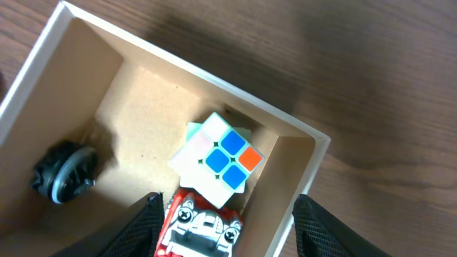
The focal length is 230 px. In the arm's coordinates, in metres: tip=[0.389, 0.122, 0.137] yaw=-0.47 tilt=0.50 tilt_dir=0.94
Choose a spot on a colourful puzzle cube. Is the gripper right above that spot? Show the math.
Colourful puzzle cube: at (216, 160)
Spot straight below the gripper: (216, 179)
Offset right in the picture ≈ -0.001 m
Offset up in the picture ≈ 0.015 m
Picture right, in the arm's axes = (cos(yaw), sin(yaw)) = (cos(-0.47), sin(-0.47)) = (0.892, -0.453)
Picture up, in the arm's axes = (-sin(yaw), cos(yaw)) = (0.453, 0.892)
Move = offset right × picture right + offset up × picture up = -0.001 × (0.892, -0.453) + 0.015 × (0.453, 0.892) = (0.006, 0.014) m
New position = tip + move = (0.389, 0.122) + (0.006, 0.014) = (0.395, 0.136) m
Distance to move = √(0.006² + 0.014²) = 0.015 m
Lined up (within 0.02 m)? 0.015 < 0.02, so yes
